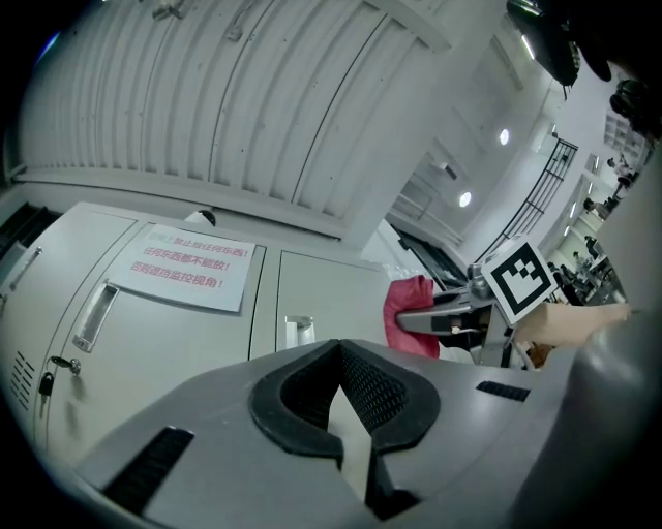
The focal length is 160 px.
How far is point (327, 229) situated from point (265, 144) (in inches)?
33.12

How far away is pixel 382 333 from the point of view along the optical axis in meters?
0.264

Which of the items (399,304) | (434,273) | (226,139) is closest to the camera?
(399,304)

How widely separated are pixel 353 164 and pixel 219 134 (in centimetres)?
105.5

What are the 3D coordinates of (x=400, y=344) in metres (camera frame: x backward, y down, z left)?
(-0.187, 0.111, -0.089)

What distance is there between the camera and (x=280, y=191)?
3.955 ft

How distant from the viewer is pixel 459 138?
2525 mm

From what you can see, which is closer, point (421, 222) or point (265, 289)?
point (265, 289)

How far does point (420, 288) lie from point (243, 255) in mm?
289

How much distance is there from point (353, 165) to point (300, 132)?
19.03 inches

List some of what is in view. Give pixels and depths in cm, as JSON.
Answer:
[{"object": "cloth", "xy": [411, 293], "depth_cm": 20.1}]

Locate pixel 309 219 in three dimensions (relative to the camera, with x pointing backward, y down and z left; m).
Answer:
(-1.234, -0.354, 0.203)

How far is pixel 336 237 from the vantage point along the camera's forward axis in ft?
4.547

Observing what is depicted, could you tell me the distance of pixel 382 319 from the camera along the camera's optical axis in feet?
0.945

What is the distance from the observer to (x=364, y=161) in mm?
1131

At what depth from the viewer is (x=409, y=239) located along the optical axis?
3754mm

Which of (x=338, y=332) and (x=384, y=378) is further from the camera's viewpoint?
(x=338, y=332)

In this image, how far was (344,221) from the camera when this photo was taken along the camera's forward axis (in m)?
1.413
